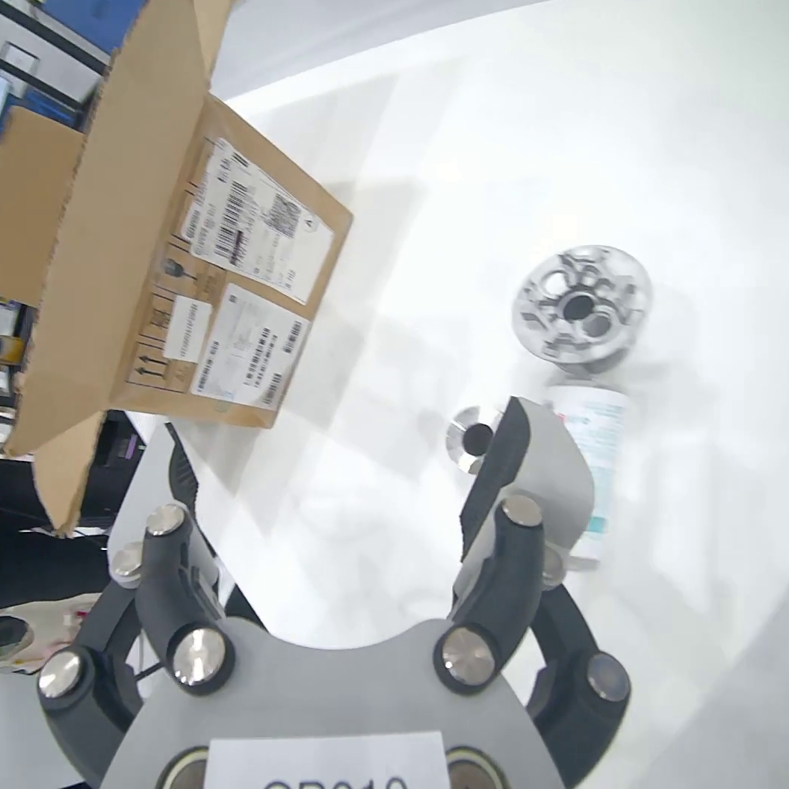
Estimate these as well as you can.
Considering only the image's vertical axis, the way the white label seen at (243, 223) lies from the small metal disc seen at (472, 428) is up.
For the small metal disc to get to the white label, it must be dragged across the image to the left.
